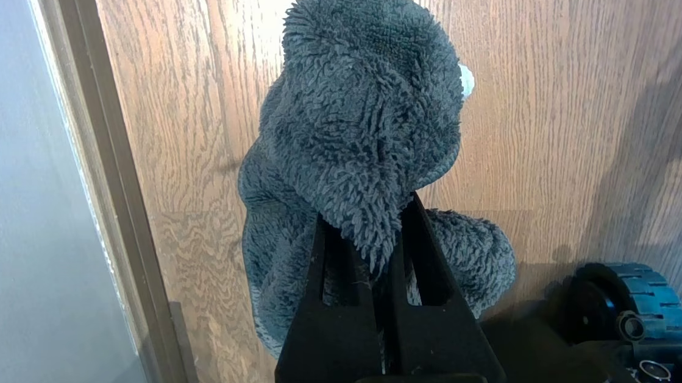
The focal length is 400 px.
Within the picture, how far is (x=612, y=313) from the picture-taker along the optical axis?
0.45 metres

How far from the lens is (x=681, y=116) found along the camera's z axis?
47.7 centimetres

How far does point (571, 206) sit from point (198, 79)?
0.49 meters

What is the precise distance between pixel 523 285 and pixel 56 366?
59.0 centimetres

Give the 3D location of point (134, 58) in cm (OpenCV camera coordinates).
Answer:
(-23.6, -15.2, 45.6)

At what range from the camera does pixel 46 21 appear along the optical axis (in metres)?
0.38

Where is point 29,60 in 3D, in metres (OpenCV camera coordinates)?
(-0.286, -0.120, 0.365)

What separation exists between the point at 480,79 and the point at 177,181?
0.40 m

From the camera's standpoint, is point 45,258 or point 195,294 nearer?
point 45,258

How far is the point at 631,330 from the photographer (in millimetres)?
383

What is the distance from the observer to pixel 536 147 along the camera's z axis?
49.4cm

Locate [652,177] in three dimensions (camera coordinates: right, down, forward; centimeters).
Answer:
(39.3, -1.7, 50.8)

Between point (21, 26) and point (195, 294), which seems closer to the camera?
point (21, 26)

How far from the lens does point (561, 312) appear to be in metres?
0.59

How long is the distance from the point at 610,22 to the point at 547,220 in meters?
0.24

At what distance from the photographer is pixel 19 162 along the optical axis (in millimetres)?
358

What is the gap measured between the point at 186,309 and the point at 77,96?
0.35m

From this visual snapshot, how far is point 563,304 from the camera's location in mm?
590

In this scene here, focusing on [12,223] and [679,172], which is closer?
[12,223]

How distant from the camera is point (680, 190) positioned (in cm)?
51.5

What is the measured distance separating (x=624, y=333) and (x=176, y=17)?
1.830 ft
